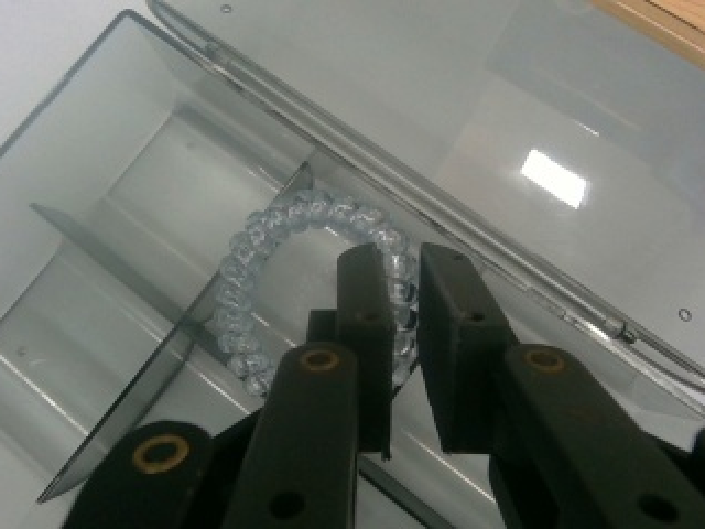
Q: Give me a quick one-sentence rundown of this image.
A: A dark two-fingered gripper is over a clear, coiled ring resting on the dividers of a transparent plastic organizer box.
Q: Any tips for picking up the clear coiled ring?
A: Pinch one side of the ring gently and lift straight up so it doesn't snag on the dividers.
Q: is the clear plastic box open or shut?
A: It's open, with the lid folded back.
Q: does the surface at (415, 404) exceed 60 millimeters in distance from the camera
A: Yep.
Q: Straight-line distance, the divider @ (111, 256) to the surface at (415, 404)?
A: About 111 millimeters.
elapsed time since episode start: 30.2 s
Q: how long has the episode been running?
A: It has been running for 30.2 s.
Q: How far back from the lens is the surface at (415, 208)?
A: Somewhere near 117 millimeters.
